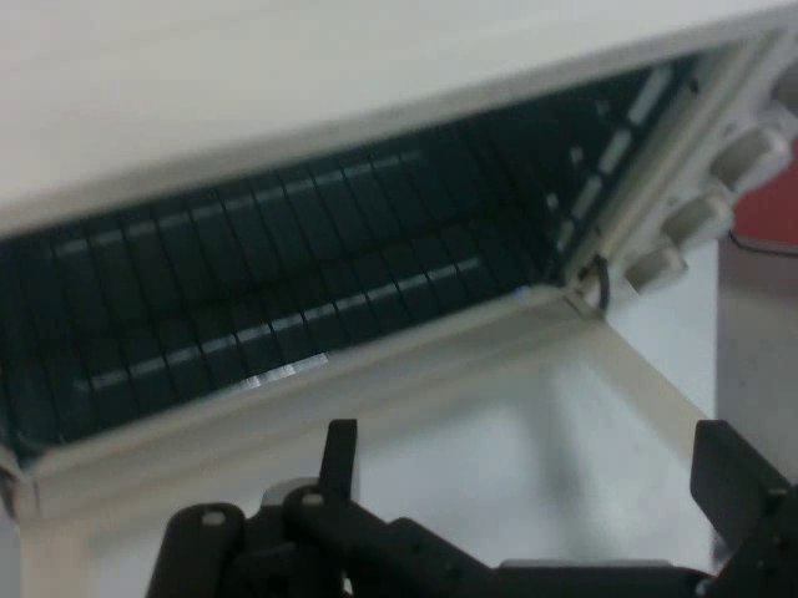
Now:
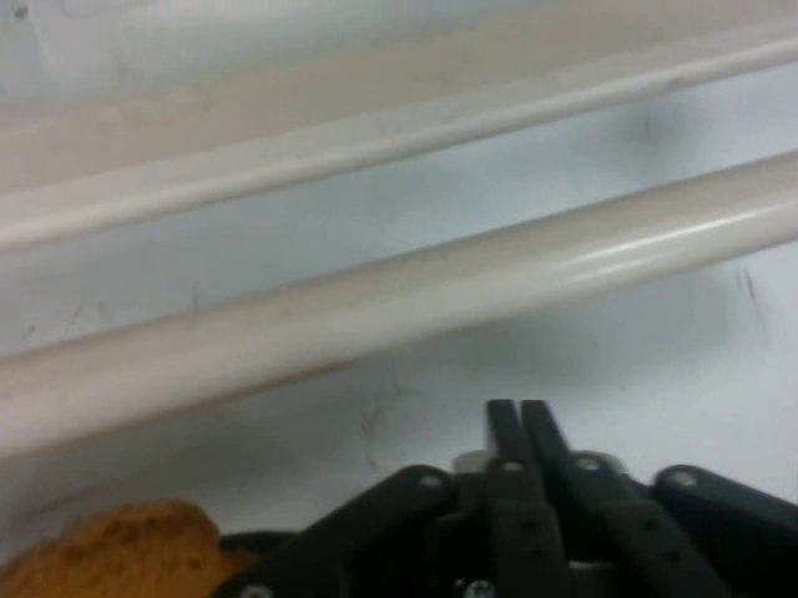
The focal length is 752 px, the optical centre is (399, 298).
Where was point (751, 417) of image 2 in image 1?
out of view
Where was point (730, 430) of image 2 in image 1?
out of view
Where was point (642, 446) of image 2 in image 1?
out of view
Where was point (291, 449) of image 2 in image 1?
out of view
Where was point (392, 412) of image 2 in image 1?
out of view
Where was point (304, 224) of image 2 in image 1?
out of view
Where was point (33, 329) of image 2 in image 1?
out of view
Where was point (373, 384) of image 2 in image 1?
out of view
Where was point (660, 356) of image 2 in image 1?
out of view
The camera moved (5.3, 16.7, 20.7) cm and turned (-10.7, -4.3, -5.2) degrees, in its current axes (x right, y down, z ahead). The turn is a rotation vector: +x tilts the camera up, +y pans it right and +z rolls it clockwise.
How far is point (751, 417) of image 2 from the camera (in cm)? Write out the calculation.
Match in image 1: out of view, so can't triangulate
Depth ≈ 28.9 cm
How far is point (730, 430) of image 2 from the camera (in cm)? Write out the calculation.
Match in image 1: out of view, so can't triangulate
Depth ≈ 28.7 cm
